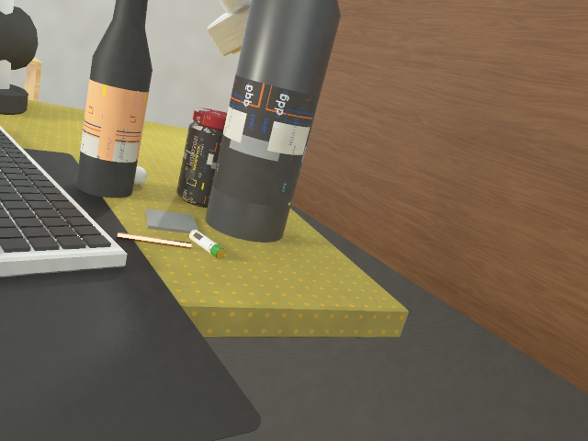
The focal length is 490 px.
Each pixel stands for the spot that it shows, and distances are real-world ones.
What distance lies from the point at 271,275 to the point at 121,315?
0.154 m

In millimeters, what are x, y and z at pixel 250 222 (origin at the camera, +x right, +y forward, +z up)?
(-45, 498, -2)

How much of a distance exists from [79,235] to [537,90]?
263.9cm

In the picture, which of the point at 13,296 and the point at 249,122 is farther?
the point at 249,122

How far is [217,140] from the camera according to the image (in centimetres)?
54.3

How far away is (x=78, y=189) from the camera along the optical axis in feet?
1.700

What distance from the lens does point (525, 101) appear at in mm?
2567

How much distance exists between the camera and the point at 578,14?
7.808ft

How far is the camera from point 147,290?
1.154ft

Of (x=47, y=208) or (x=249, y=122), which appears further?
(x=249, y=122)

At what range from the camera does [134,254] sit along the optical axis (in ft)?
1.320

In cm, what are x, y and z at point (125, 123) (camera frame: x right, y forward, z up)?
(-17.3, 50.0, 9.9)

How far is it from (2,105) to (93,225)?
0.489 m

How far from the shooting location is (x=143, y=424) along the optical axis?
231 millimetres

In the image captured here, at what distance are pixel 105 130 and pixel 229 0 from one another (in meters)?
0.237

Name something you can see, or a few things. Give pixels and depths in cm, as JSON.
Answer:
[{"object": "tile", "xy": [170, 221], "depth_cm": 49.0}, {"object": "battery", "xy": [207, 243], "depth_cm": 44.5}]

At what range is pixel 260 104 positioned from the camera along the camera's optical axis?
46.5 centimetres
